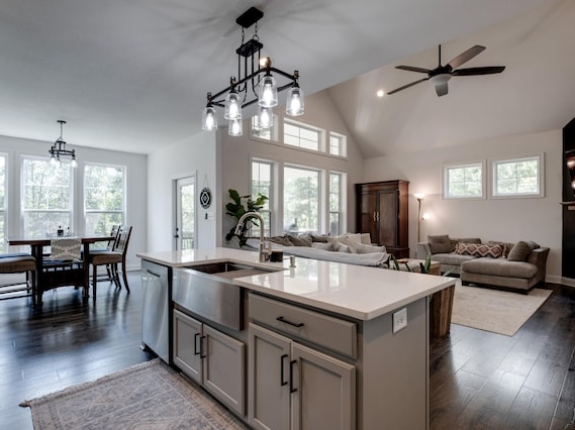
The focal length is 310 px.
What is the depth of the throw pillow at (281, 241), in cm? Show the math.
Endpoints: (270, 238), (292, 243)
Actual size: about 40.5 cm
Apparent size = sqrt((292 - 270)^2 + (243 - 238)^2) = 23 px
Distance = focal length * actual size / apparent size = 310 * 40.5 / 23 = 545.9 cm
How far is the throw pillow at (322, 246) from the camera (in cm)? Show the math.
Endpoints: (312, 246), (333, 246)
Actual size: about 30.5 cm
Apparent size = 333 - 312 = 21 px
Distance = focal length * actual size / apparent size = 310 * 30.5 / 21 = 450.2 cm
